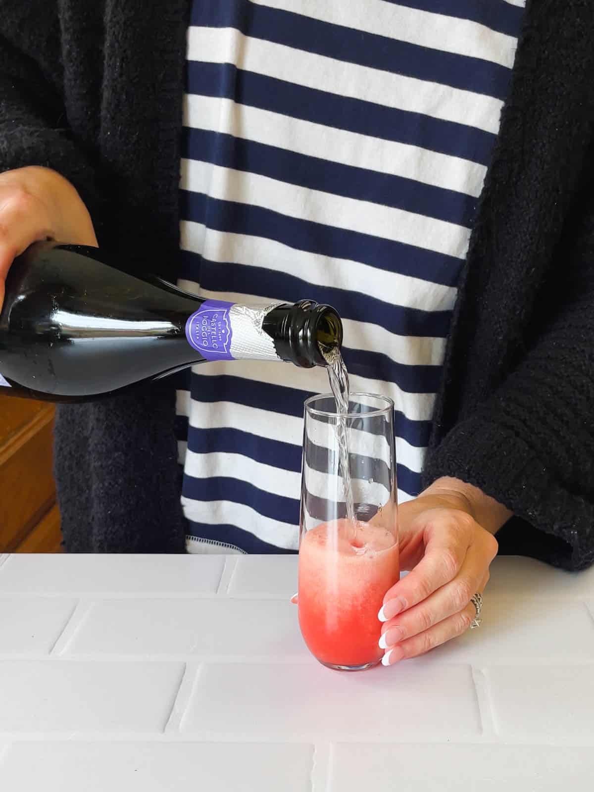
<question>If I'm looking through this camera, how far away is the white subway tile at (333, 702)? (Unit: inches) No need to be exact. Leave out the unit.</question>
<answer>25</answer>
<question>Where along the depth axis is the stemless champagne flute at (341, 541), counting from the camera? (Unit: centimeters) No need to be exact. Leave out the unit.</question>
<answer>65</answer>
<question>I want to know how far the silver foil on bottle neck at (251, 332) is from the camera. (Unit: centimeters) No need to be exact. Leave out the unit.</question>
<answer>66</answer>
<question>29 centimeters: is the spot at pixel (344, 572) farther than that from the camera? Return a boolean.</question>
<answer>True</answer>
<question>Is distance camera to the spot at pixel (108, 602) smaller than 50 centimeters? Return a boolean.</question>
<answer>False</answer>
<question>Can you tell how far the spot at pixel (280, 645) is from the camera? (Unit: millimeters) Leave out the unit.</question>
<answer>687</answer>
